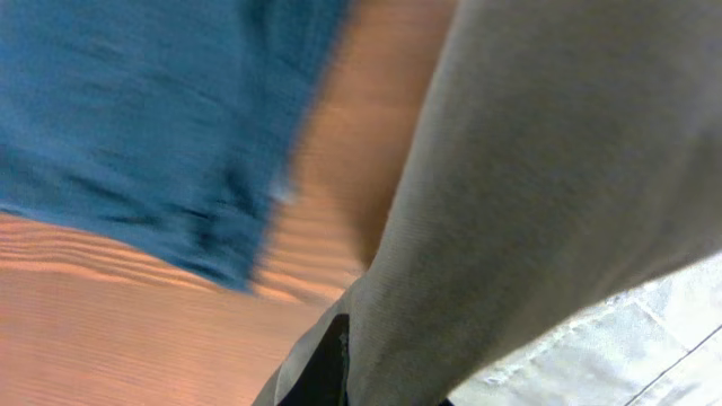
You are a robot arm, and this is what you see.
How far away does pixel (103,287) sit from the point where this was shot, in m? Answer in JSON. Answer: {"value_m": 0.327}
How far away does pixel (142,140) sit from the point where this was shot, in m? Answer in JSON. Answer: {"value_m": 0.255}
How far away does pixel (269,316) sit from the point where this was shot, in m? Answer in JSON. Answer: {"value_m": 0.278}
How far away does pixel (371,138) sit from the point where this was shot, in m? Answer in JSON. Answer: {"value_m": 0.255}
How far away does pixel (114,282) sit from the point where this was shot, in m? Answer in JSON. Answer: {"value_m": 0.323}
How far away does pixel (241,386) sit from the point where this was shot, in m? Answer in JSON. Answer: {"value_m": 0.284}
